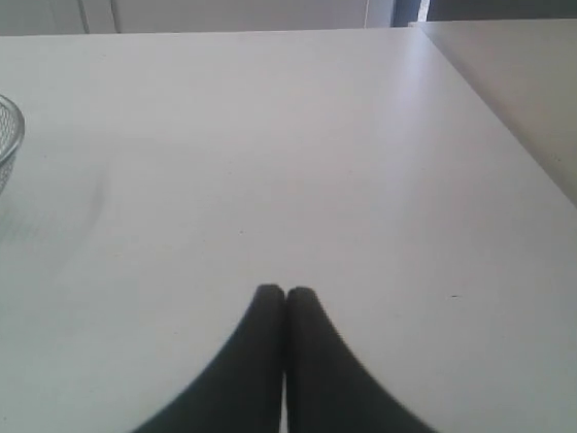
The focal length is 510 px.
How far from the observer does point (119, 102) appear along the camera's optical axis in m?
0.52

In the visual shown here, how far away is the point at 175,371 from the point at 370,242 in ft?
0.50

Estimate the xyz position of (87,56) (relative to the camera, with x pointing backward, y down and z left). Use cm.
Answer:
(-61.2, -19.5, 24.5)

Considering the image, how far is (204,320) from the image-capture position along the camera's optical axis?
306 millimetres

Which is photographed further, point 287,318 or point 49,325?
point 49,325

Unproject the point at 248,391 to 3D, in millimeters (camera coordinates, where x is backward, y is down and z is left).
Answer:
(-75, 25, 6)

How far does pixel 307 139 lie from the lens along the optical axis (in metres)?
0.46

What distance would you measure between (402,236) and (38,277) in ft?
0.81

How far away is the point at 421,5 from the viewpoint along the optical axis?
2.634 ft

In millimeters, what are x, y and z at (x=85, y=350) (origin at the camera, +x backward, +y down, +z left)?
(-293, 75, 115)

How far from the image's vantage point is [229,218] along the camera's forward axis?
1.239 feet

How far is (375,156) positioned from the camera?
437 millimetres

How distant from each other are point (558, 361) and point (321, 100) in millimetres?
327

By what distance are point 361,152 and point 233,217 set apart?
13.6cm

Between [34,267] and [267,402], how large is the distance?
317mm

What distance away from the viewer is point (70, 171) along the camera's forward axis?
1.400 feet

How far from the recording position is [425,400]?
0.871 ft

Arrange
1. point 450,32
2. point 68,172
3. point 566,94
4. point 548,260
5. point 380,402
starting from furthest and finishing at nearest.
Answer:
1. point 450,32
2. point 566,94
3. point 68,172
4. point 548,260
5. point 380,402

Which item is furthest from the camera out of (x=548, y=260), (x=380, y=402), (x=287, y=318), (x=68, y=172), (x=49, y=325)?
(x=68, y=172)

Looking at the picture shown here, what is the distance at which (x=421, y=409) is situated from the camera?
26.2 centimetres

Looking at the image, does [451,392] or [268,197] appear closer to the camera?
[451,392]

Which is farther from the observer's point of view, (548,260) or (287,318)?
(548,260)

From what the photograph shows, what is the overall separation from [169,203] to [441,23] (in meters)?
0.52
